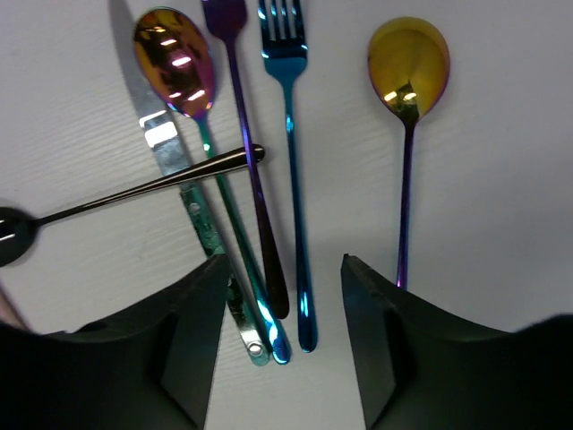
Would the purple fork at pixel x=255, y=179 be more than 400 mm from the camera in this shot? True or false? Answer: False.
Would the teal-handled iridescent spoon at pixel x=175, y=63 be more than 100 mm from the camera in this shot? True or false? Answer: True.
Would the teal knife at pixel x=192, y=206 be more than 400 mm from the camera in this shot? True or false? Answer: False.
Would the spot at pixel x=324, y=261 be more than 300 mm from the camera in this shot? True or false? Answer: False.
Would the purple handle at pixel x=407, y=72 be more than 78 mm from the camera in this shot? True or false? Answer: True.
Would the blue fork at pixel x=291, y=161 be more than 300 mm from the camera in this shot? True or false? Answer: False.
